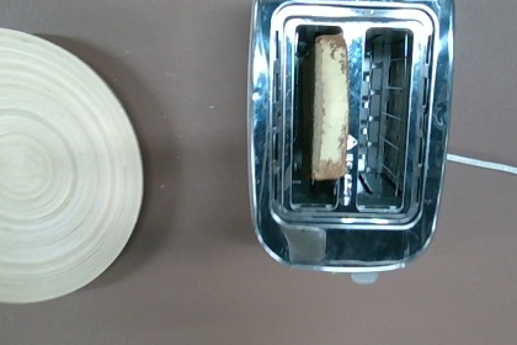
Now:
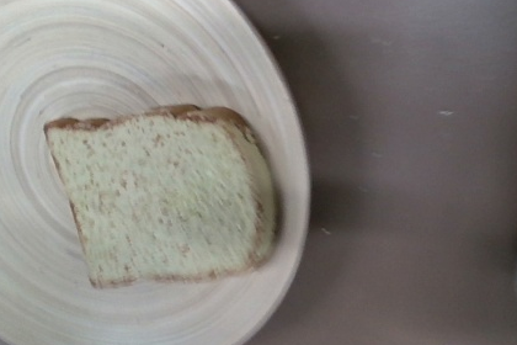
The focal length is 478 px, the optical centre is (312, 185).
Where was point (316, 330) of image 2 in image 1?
[169, 251]
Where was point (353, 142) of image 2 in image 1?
[166, 130]
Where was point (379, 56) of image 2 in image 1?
[170, 82]
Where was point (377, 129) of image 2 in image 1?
[177, 121]
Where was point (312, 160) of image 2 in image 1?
[146, 145]
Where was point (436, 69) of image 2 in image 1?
[200, 85]
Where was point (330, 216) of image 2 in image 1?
[162, 176]
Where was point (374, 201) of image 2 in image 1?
[185, 162]
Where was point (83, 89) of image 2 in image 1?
[4, 122]
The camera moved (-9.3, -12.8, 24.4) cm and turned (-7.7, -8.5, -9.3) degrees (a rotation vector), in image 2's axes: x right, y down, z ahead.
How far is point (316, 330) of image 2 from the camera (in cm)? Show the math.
Same point in image 1: (169, 251)
Lens distortion: small
With the camera's turn undone = (169, 251) rotated by (7.7, 8.5, 9.3) degrees = (241, 168)
Parallax in y = 168 - 330 = -162 px
Pixels from centre = 168 - 185 = -17 px
Depth = (focal length * move down - pixels from centre * move ahead) / parallax = (478 * (-12.8) - (-17) * 24.4) / (-162) = (-6118.4 - (-414.8)) / (-162) = -5703.6 / (-162) = 35.2 cm
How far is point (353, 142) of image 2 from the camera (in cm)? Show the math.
Same point in image 1: (166, 130)
Lens distortion: small
With the camera's turn undone = (166, 130) rotated by (7.7, 8.5, 9.3) degrees = (253, 49)
Parallax in x = 253 - 353 = -100 px
Pixels from centre = 253 - 312 = -59 px
Depth = (focal length * move right - pixels from centre * move ahead) / parallax = (478 * (-9.3) - (-59) * 24.4) / (-100) = (-4445.4 - (-1439.6)) / (-100) = -3005.8 / (-100) = 30.1 cm
